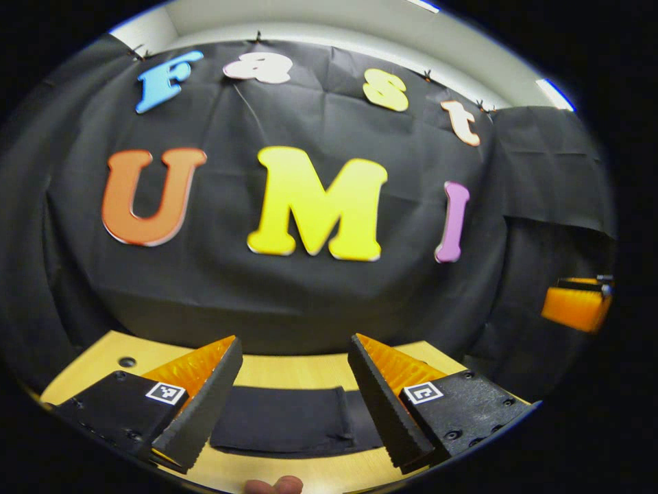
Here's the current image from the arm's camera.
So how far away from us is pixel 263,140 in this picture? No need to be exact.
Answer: That's 41 centimeters.
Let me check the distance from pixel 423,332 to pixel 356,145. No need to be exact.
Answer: Approximately 66 centimeters.
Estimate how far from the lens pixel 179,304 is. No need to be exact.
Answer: I'd estimate 38 centimeters.
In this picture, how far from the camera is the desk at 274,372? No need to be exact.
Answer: Its depth is about 43 centimeters.
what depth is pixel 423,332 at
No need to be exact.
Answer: Its depth is about 63 centimeters.
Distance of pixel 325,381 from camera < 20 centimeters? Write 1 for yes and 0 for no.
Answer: 0
